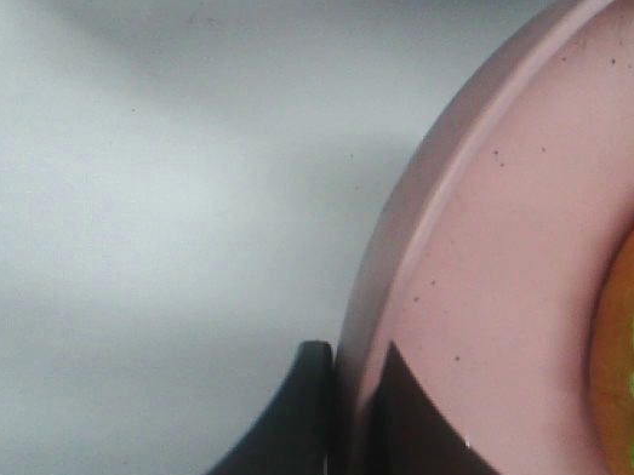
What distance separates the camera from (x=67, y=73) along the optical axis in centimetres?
24.1

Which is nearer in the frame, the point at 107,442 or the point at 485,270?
the point at 485,270

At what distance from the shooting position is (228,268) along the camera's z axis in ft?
0.909

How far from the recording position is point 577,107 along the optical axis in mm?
125

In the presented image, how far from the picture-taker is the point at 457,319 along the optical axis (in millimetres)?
125

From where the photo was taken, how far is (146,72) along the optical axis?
0.828ft

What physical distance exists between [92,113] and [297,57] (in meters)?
0.093

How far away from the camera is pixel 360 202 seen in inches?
11.86

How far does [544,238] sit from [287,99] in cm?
17.2

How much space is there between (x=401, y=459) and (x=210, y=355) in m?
0.212

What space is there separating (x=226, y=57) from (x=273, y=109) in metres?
0.030

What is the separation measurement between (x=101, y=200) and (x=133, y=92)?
46mm

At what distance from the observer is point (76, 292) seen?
0.252 meters

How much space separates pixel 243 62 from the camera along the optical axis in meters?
0.268

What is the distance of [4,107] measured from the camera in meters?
0.233

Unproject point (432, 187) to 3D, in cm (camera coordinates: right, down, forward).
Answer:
(1.8, -0.8, 9.3)

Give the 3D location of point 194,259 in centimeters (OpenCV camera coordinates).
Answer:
(-5.4, 1.0, 27.0)

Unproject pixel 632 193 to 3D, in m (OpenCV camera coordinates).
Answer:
(0.072, -0.010, 0.137)

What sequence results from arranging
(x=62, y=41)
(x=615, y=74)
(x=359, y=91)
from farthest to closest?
(x=359, y=91), (x=62, y=41), (x=615, y=74)

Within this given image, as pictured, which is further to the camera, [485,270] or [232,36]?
[232,36]

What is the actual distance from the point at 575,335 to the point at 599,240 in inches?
0.89

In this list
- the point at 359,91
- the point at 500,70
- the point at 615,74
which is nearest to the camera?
the point at 500,70

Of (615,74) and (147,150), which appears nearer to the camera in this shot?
(615,74)
